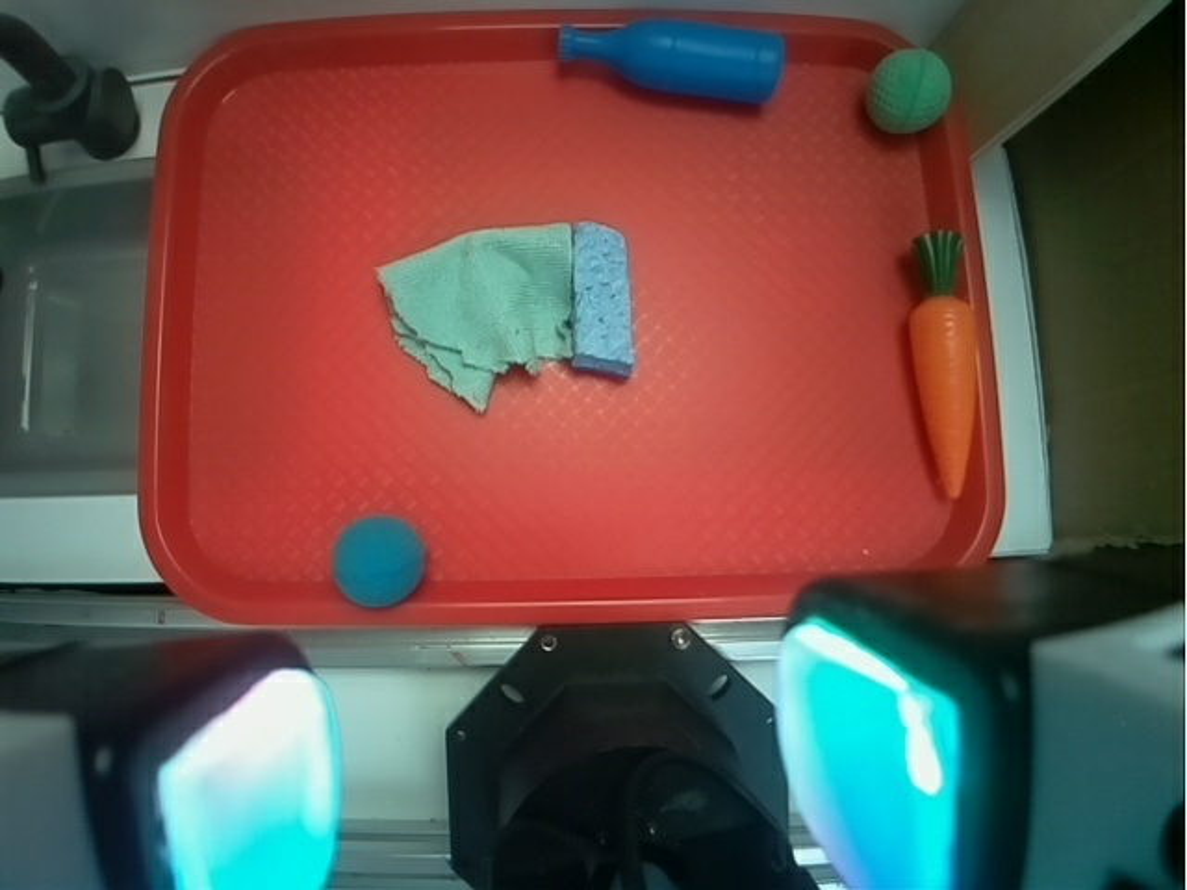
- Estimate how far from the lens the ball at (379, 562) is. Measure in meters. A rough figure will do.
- 0.27 meters
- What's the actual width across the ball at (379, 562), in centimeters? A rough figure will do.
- 4 centimeters
